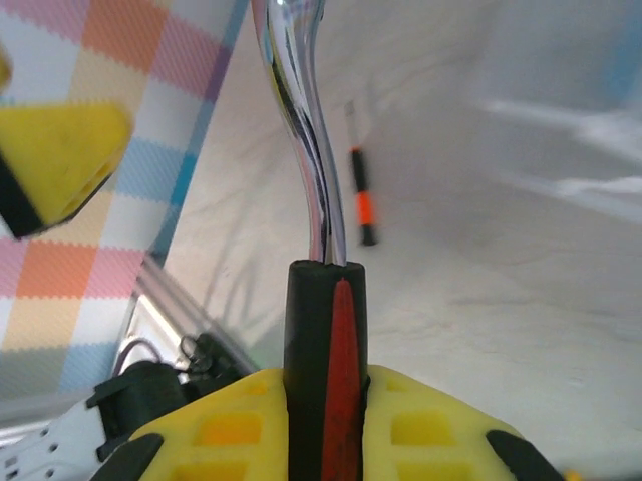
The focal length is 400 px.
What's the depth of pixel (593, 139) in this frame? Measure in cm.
25.4 cm

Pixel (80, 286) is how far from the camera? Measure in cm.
59.5 cm

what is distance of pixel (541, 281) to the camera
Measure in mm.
265 mm

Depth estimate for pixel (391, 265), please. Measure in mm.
342 mm

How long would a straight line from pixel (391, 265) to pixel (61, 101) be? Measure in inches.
17.8 in

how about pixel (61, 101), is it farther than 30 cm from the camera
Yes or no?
Yes

